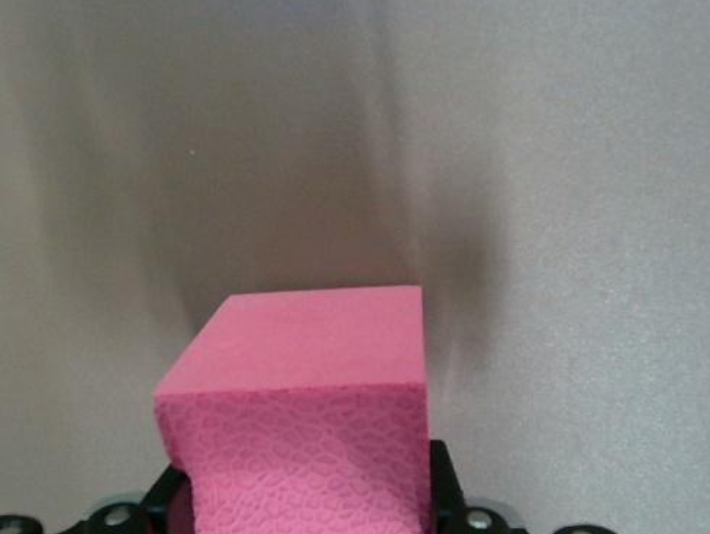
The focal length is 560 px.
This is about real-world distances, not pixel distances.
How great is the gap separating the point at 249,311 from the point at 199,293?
2.9 cm

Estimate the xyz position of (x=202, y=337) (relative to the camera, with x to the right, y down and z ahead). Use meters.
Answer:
(-0.041, 0.019, 0.151)

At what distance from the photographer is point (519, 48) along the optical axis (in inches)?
5.92

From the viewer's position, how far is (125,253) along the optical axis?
0.19 meters

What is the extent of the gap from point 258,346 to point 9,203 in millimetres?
115

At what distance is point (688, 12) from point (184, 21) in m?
0.14

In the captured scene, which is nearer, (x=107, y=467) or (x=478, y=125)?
(x=478, y=125)

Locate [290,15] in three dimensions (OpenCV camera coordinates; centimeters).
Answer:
(-1.8, -7.1, 15.9)

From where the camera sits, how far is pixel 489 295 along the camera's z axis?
0.17 metres

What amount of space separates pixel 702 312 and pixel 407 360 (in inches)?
3.60

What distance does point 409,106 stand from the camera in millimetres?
159

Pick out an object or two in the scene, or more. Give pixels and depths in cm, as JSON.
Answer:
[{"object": "red block", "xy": [303, 462], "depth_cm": 12.4}]

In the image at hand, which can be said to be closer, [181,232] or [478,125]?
[478,125]

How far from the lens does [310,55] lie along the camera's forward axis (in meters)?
0.16

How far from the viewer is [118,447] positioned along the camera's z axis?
207 millimetres

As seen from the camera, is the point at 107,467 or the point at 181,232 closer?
the point at 181,232

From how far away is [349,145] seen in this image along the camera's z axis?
165mm

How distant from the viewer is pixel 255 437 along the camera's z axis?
0.12m
